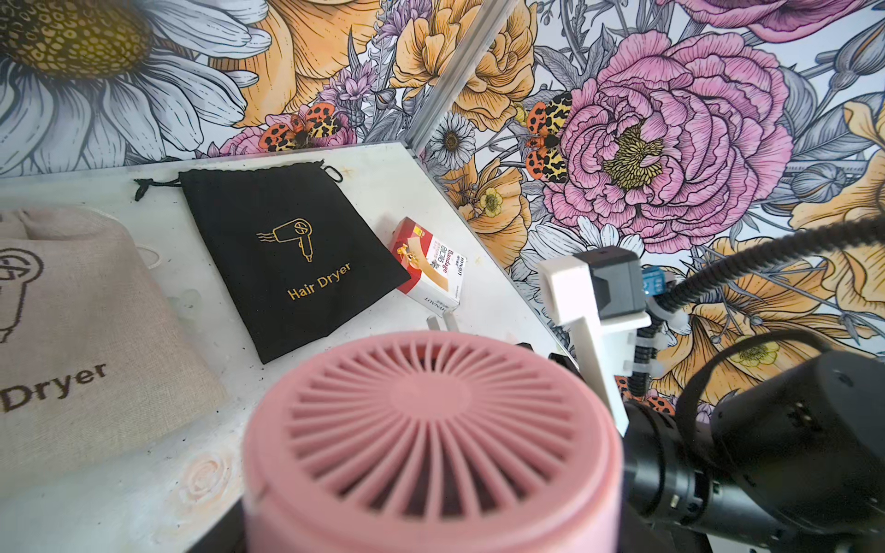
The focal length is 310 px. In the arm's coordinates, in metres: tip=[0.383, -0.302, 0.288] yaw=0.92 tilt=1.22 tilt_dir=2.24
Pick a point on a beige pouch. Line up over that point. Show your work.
Beige pouch: at (106, 379)
Going straight down, the gripper lands at: (261, 501)
Offset right in the image: about -0.133 m
Offset up in the image: about 0.061 m
Image right, in the arm's axes = (cos(yaw), sin(yaw)) = (cos(0.92), sin(0.92)) = (0.606, 0.796)
Image up, in the arm's axes = (-sin(yaw), cos(yaw)) = (-0.796, 0.606)
Move = offset right * image right + offset up * image up = -0.133 * (0.606, 0.796) + 0.061 * (-0.796, 0.606) = (-0.129, -0.069) m
New position = tip + move = (0.383, -0.302) + (-0.129, -0.069) = (0.254, -0.371) m
Distance to move = sqrt((-0.129)^2 + (-0.069)^2) = 0.146 m
Lined up already (within 0.02 m)? 0.146 >= 0.02, so no
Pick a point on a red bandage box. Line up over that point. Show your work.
Red bandage box: at (434, 266)
Going straight down, the gripper lands at: (261, 501)
Offset right in the image: about 0.164 m
Offset up in the image: about 0.301 m
Image right, in the arm's axes = (cos(yaw), sin(yaw)) = (cos(0.92), sin(0.92)) = (0.606, 0.796)
Image up, in the arm's axes = (-sin(yaw), cos(yaw)) = (-0.796, 0.606)
Move = offset right * image right + offset up * image up = 0.164 * (0.606, 0.796) + 0.301 * (-0.796, 0.606) = (-0.140, 0.313) m
New position = tip + move = (0.383, -0.302) + (-0.140, 0.313) = (0.243, 0.011) m
Distance to move = sqrt((-0.140)^2 + 0.313^2) = 0.343 m
Lined up already (within 0.02 m)? 0.343 >= 0.02, so no
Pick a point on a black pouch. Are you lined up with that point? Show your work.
Black pouch: at (305, 263)
Going straight down, the gripper lands at: (261, 501)
Offset right in the image: about -0.022 m (measured in the arm's xy plane; from this camera angle, the point appears right of the landing spot)
Offset up in the image: about 0.248 m
Image right, in the arm's axes = (cos(yaw), sin(yaw)) = (cos(0.92), sin(0.92)) = (0.606, 0.796)
Image up, in the arm's axes = (-sin(yaw), cos(yaw)) = (-0.796, 0.606)
Move = offset right * image right + offset up * image up = -0.022 * (0.606, 0.796) + 0.248 * (-0.796, 0.606) = (-0.211, 0.133) m
New position = tip + move = (0.383, -0.302) + (-0.211, 0.133) = (0.172, -0.169) m
Distance to move = sqrt((-0.211)^2 + 0.133^2) = 0.249 m
Lined up (within 0.02 m)? 0.249 >= 0.02, so no
